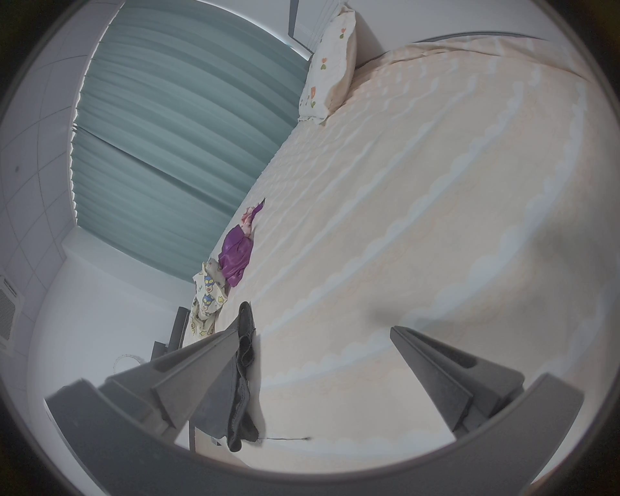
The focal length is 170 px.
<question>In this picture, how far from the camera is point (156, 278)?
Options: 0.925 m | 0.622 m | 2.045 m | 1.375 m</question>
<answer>2.045 m</answer>
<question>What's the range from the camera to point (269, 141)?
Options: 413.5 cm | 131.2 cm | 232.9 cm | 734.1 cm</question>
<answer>131.2 cm</answer>
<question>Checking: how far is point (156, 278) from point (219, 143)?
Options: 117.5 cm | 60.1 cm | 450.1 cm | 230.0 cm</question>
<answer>230.0 cm</answer>
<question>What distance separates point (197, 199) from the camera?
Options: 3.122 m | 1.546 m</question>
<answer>1.546 m</answer>
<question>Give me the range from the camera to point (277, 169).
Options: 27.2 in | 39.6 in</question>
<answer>27.2 in</answer>
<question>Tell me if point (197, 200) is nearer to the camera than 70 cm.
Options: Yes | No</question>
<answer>No</answer>
